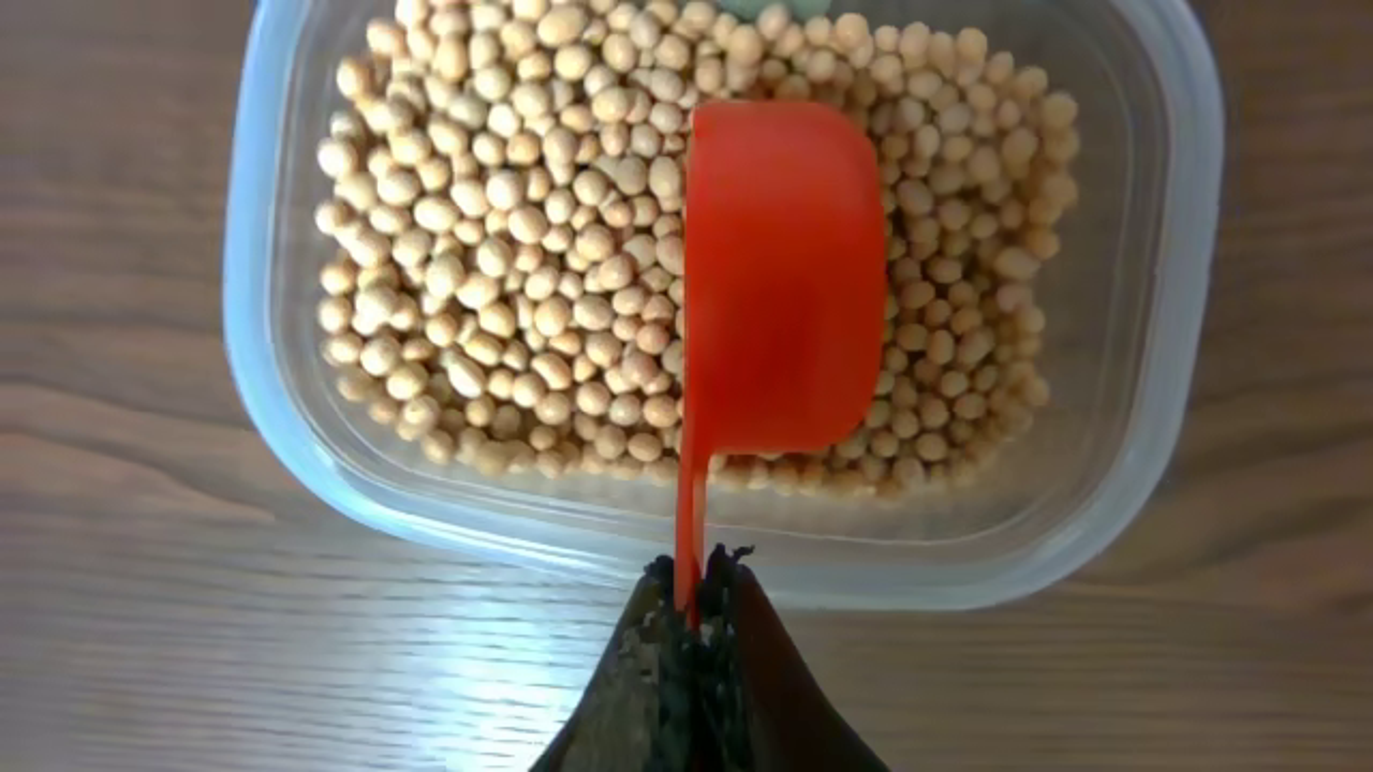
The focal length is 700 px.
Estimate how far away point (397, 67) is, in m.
0.13
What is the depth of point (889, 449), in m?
0.14
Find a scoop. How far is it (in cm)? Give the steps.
Position in the image: (784, 202)
Opposite edges: (685, 353), (878, 359)
Span in pixels = √((878 - 685)² + (359 - 353)²) = 193 px
True span ≈ 2.9 cm
Distance from the camera = focal length · true span / span in pixels = 700 · 2.9 / 193 = 10.5 cm
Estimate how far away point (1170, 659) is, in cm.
18.7
